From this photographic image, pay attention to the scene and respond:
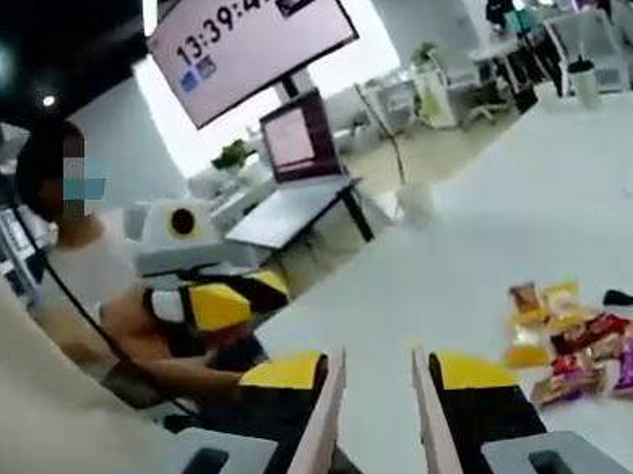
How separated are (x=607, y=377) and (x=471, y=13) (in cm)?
644.2

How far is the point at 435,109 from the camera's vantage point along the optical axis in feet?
12.15

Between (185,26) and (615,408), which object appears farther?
(185,26)

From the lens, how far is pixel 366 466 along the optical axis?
0.32 meters

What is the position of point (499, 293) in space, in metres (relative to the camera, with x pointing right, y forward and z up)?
(0.251, 0.430, -0.085)

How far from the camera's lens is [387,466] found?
30.6 centimetres

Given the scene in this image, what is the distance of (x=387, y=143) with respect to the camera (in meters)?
4.51

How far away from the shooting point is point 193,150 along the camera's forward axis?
411.0 cm

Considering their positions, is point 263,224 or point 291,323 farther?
point 263,224

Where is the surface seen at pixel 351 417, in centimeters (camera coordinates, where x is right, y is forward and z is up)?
(3.4, 38.9, -22.8)

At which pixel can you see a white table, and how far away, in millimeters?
[536,206], 532 millimeters

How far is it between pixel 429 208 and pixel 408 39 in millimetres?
5324

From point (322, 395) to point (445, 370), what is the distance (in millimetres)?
36

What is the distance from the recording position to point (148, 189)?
402.7 centimetres

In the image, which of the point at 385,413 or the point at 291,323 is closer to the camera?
the point at 385,413

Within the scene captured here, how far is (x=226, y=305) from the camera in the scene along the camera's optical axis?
200 mm

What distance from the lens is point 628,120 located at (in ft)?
1.80

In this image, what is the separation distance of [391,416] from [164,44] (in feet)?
3.33
